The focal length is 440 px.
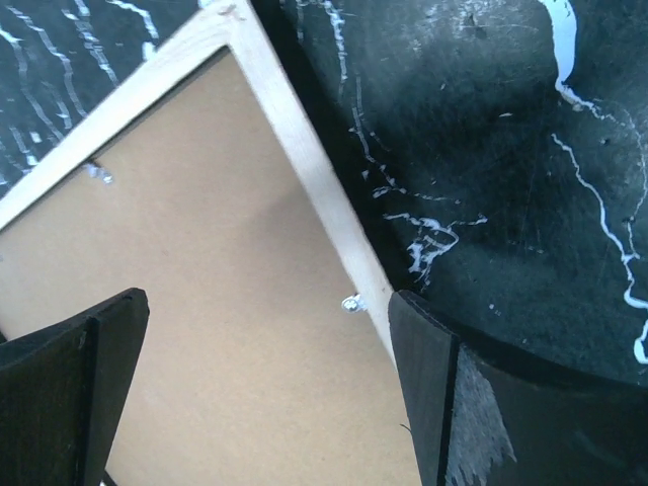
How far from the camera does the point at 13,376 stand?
0.237 feet

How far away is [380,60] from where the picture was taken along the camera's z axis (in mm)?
156

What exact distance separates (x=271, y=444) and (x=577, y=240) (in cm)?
23.2

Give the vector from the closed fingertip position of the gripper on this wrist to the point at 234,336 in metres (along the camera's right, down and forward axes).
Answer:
(-0.034, 0.037, 0.113)

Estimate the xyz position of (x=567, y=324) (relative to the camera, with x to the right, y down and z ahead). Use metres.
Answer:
(0.091, 0.031, 0.171)

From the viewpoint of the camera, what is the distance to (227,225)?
22.3 centimetres

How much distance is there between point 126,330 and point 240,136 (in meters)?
0.103

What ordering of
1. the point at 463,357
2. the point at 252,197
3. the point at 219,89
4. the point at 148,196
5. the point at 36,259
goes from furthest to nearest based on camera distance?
1. the point at 36,259
2. the point at 148,196
3. the point at 252,197
4. the point at 219,89
5. the point at 463,357

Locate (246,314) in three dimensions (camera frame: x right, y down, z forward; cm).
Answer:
(-4.4, 4.1, 24.7)

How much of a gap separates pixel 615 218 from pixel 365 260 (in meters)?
0.090

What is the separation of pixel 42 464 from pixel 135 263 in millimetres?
204

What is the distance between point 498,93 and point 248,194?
11.4 centimetres

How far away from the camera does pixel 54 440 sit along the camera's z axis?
0.085 m

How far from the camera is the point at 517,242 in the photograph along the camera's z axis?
0.165m

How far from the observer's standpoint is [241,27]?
0.543 feet

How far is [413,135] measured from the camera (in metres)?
0.163

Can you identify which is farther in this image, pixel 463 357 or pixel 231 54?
pixel 231 54

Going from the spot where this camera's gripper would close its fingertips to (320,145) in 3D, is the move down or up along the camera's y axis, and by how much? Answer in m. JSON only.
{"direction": "up", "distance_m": 0.058}

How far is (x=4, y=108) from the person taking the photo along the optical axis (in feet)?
0.857

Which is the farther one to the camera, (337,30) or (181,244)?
(181,244)

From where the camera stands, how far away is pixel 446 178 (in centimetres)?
16.5

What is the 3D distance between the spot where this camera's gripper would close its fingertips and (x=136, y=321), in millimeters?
42

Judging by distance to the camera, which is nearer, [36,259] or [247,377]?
[247,377]

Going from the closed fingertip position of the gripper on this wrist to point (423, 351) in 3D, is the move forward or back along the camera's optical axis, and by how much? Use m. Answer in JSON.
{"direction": "back", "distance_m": 0.032}

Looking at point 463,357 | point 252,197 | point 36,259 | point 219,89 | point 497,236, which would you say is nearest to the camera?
point 463,357

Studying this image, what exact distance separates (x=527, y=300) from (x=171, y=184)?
175 mm

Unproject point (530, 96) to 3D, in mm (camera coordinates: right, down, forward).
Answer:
(64, -46, 142)
